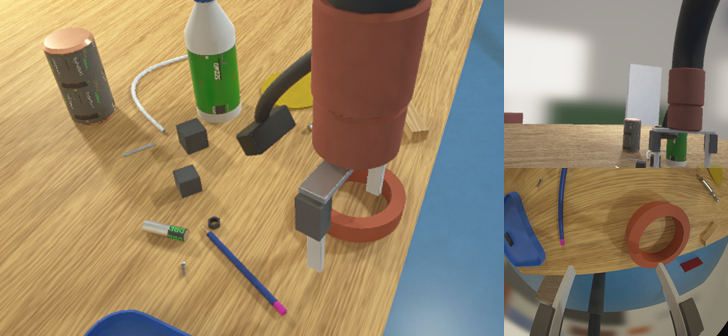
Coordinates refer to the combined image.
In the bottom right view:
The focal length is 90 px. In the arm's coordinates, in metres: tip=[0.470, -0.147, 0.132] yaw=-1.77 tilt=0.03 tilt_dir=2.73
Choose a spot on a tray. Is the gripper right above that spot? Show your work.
Tray: at (518, 234)
Where the gripper would land: (615, 247)
Offset right in the image ~ -0.221 m
Offset up in the image ~ 0.039 m
Image right, in the arm's axes = (cos(yaw), sin(yaw)) = (cos(-1.77), sin(-1.77)) = (-0.198, -0.980)
Image up, in the arm's axes = (-sin(yaw), cos(yaw)) = (0.980, -0.198)
Move = offset right * image right + offset up * image up = -0.221 * (-0.198, -0.980) + 0.039 * (0.980, -0.198) = (0.082, 0.209) m
New position = tip + move = (0.470, -0.147) + (0.082, 0.209) = (0.552, 0.062) m
Length of the move = sqrt(0.082**2 + 0.209**2) = 0.225 m
Lined up (within 0.02 m)? 0.225 >= 0.02, so no
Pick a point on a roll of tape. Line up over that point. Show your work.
Roll of tape: at (644, 221)
Where the gripper would land: (615, 247)
Offset right in the image ~ 0.032 m
Offset up in the image ~ 0.052 m
Image right, in the arm's axes = (cos(yaw), sin(yaw)) = (cos(-1.77), sin(-1.77)) = (-0.198, -0.980)
Image up, in the arm's axes = (-sin(yaw), cos(yaw)) = (0.980, -0.198)
Move = offset right * image right + offset up * image up = 0.032 * (-0.198, -0.980) + 0.052 * (0.980, -0.198) = (0.045, -0.042) m
New position = tip + move = (0.470, -0.147) + (0.045, -0.042) = (0.515, -0.189) m
Length of the move = sqrt(0.045**2 + (-0.042)**2) = 0.062 m
Lined up before moving (within 0.02 m)? 0.062 >= 0.02, so no
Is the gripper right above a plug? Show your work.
Plug: at (511, 242)
Where the gripper would land: (615, 247)
Offset right in the image ~ -0.276 m
Offset up in the image ~ 0.025 m
Image right, in the arm's axes = (cos(yaw), sin(yaw)) = (cos(-1.77), sin(-1.77)) = (-0.198, -0.980)
Image up, in the arm's axes = (-sin(yaw), cos(yaw)) = (0.980, -0.198)
Move = offset right * image right + offset up * image up = -0.276 * (-0.198, -0.980) + 0.025 * (0.980, -0.198) = (0.079, 0.266) m
New position = tip + move = (0.470, -0.147) + (0.079, 0.266) = (0.549, 0.119) m
Length of the move = sqrt(0.079**2 + 0.266**2) = 0.277 m
Lined up (within 0.02 m)? 0.277 >= 0.02, so no
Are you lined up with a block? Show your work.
Block: at (706, 235)
Where the gripper would land: (615, 247)
Offset right in the image ~ 0.219 m
Offset up in the image ~ 0.029 m
Image right, in the arm's axes = (cos(yaw), sin(yaw)) = (cos(-1.77), sin(-1.77)) = (-0.198, -0.980)
Image up, in the arm's axes = (-sin(yaw), cos(yaw)) = (0.980, -0.198)
Move = offset right * image right + offset up * image up = 0.219 * (-0.198, -0.980) + 0.029 * (0.980, -0.198) = (-0.015, -0.220) m
New position = tip + move = (0.470, -0.147) + (-0.015, -0.220) = (0.455, -0.367) m
Length of the move = sqrt((-0.015)**2 + (-0.220)**2) = 0.221 m
Lined up (within 0.02 m)? 0.221 >= 0.02, so no
